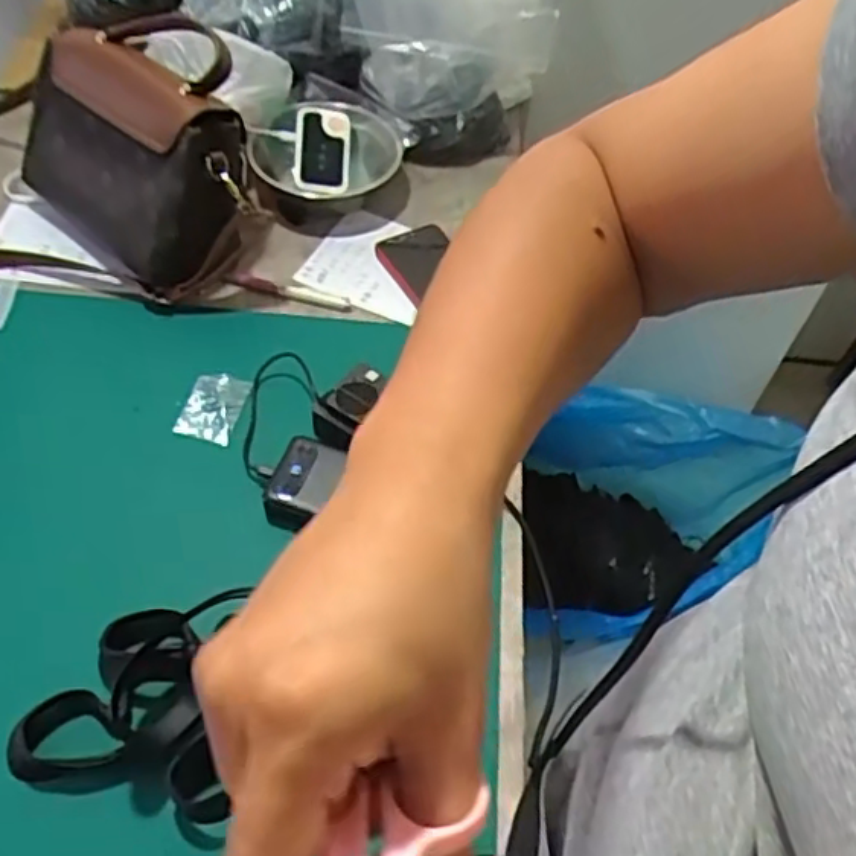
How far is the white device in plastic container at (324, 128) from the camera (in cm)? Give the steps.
Edges: (247, 151), (403, 150)
True span ≈ 16.2 cm
Span in the image = √((403 - 247)² + (151 - 150)²) = 156 px
Focal length ≈ 870 px
Distance = focal length · true span / span in the image = 870 · 16.2 / 156 = 90.3 cm
